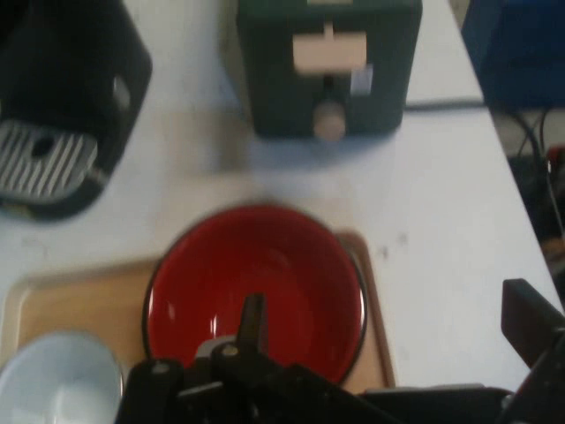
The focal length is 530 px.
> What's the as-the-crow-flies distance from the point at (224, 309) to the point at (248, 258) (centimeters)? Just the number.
4.4
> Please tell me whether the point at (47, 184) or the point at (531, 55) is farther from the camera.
point at (531, 55)
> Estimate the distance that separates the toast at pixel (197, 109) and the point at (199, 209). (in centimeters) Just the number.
No toast in this image
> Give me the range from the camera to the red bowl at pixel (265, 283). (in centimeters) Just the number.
42.5
